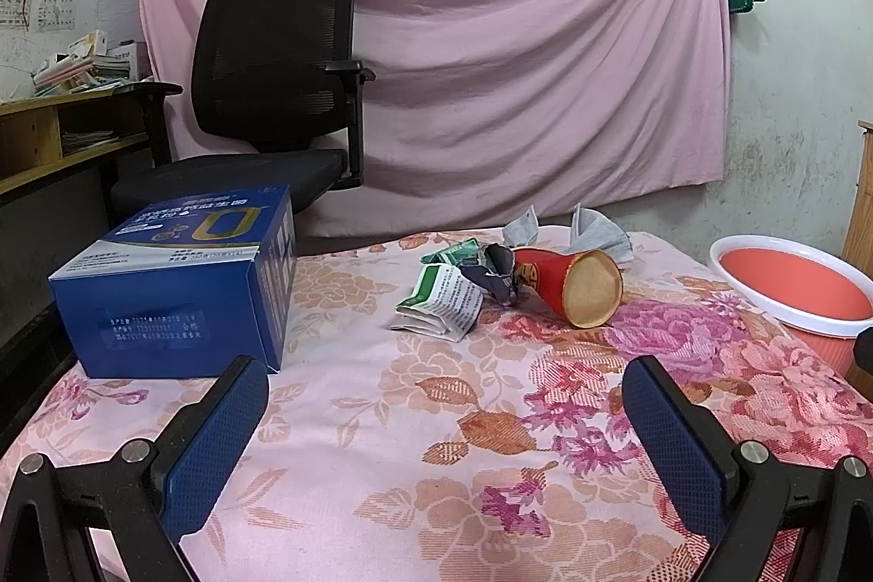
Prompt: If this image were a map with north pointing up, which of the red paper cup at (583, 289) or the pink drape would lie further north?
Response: the pink drape

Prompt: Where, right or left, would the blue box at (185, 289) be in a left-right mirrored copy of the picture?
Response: right

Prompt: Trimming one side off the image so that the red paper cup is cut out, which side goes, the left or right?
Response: right

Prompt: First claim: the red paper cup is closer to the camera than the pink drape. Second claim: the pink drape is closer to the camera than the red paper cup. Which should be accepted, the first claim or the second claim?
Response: the first claim

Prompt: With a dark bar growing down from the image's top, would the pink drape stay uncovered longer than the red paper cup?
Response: no

